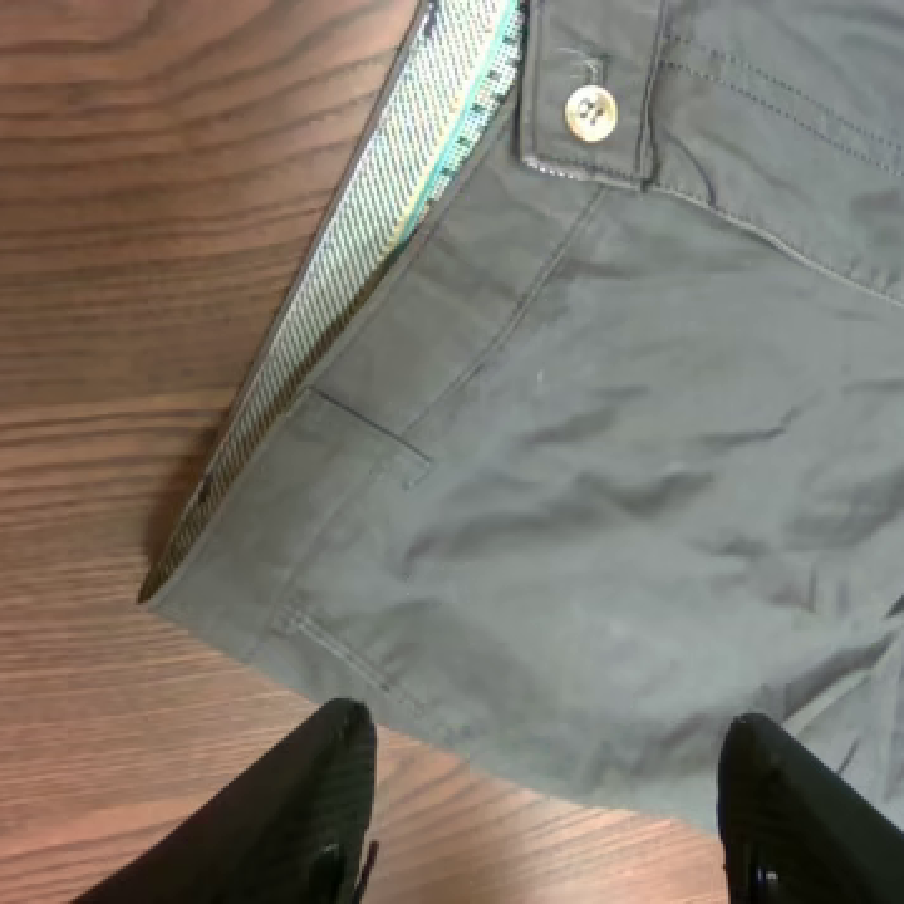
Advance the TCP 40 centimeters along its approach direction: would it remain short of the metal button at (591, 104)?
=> no
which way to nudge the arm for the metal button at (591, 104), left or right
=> right
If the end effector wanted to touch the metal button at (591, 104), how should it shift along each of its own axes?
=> 1.2 centimeters right / 5.9 centimeters up / 18.8 centimeters forward
